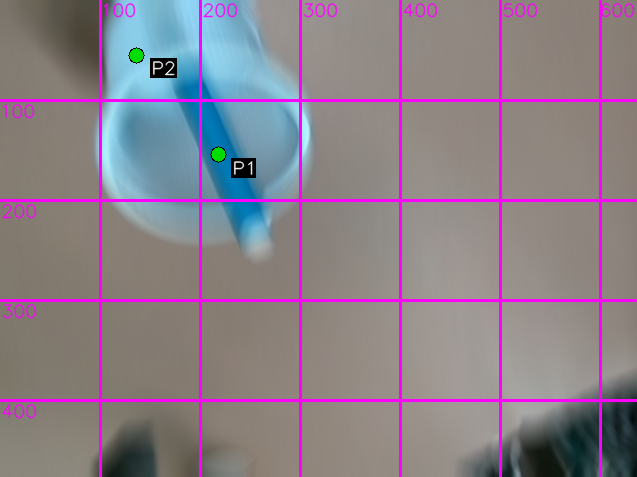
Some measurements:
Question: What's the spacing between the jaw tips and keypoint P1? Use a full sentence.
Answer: The distance separating keypoint P1 from the fingertips is 6.3 inches.

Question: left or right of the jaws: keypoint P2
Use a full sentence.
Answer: From the hand's current position, keypoint P2 is to the left.

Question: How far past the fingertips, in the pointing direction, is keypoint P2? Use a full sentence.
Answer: The forward offset of keypoint P2 from the gripper's fingertips along the tool axis is 4.2 inches.

